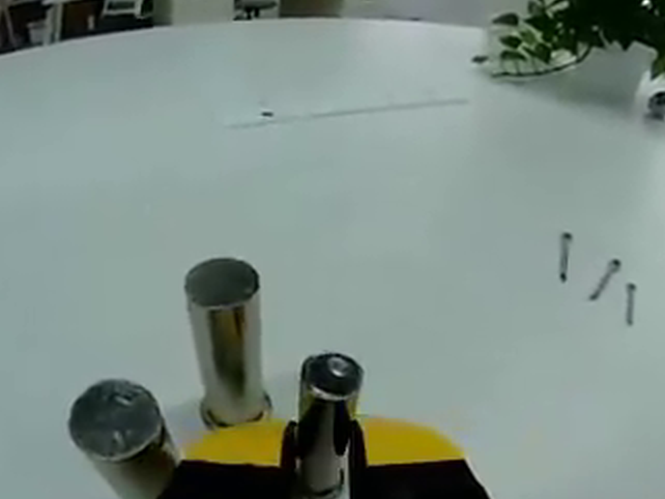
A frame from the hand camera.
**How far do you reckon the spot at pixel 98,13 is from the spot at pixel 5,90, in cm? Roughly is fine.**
My estimate is 404 cm.

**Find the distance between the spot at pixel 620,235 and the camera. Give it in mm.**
Its depth is about 275 mm.

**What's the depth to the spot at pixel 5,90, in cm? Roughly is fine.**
Estimated at 42 cm.

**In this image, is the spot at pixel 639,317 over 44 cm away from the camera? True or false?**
false

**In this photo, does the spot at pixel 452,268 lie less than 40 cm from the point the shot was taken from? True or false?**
true

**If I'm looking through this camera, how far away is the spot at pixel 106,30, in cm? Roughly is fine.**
Roughly 341 cm from the viewpoint.

